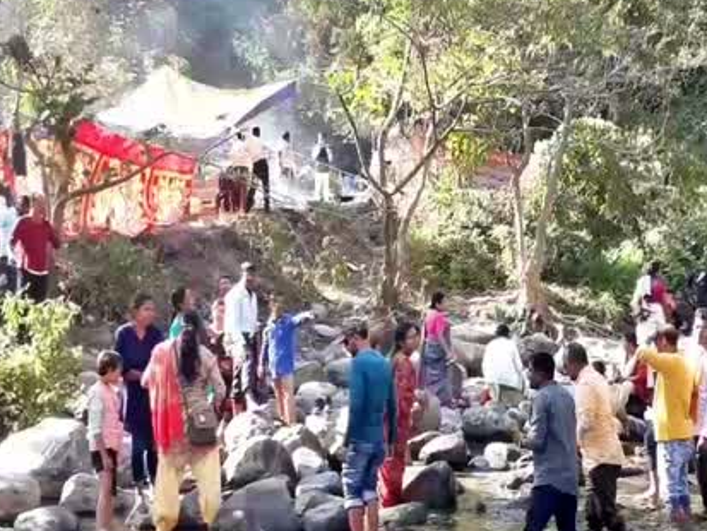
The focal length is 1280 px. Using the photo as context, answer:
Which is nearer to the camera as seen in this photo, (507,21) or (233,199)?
(507,21)

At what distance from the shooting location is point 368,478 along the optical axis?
8.49 meters

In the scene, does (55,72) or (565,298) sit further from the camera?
(565,298)

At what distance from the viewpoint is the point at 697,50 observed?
21827 mm

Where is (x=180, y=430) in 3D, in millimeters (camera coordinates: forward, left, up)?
(9005, 1203, -1153)

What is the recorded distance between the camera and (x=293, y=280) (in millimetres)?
19742

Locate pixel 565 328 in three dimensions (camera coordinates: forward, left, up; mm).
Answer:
(19539, -3257, -956)

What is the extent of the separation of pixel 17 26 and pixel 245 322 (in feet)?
91.9

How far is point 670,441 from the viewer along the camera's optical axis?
9228 millimetres

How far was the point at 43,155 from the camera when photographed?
55.9ft

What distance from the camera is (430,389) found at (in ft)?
44.1

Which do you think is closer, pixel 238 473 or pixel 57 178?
pixel 238 473

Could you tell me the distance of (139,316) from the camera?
9.48 meters

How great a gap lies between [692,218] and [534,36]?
28.7 feet

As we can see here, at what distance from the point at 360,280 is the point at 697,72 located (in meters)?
12.6

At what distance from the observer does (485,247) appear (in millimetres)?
22083

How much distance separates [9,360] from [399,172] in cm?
1244

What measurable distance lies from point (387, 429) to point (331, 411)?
4.97 meters

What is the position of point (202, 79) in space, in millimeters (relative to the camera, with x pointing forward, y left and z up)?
(44878, 5137, 6349)

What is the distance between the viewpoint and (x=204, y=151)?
79.7 feet

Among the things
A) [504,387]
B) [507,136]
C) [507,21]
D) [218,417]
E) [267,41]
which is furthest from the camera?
[267,41]

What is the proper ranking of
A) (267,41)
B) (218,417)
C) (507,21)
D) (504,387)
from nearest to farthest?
(218,417) → (504,387) → (507,21) → (267,41)

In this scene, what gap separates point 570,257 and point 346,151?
16223mm
